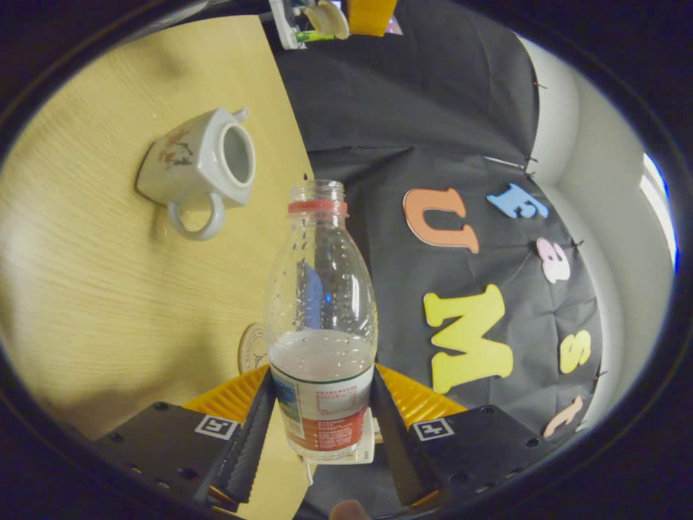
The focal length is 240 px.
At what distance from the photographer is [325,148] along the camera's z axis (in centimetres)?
104.1

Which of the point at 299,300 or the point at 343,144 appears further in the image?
the point at 343,144

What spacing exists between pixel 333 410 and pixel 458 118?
1395 mm

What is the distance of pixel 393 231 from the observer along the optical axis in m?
0.832

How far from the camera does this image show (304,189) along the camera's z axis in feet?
0.363

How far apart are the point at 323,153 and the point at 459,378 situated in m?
1.228

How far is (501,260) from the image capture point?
0.790m

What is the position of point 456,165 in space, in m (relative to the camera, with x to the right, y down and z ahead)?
(0.619, -0.592, 1.080)

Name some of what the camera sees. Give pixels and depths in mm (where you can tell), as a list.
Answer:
- white teapot (198, 162): 95 mm
- lid (327, 19)
- round brown coaster (253, 348)

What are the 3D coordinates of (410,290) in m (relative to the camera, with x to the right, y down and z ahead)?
(0.206, 0.110, 0.717)

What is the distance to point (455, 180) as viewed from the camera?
1.006 meters

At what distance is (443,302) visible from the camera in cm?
69.5

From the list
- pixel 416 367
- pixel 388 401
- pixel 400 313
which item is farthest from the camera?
pixel 400 313

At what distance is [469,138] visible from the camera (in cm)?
102.5

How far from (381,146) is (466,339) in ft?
3.504

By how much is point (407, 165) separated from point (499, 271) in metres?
0.700

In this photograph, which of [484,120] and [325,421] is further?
[484,120]

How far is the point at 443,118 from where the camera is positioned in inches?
36.11
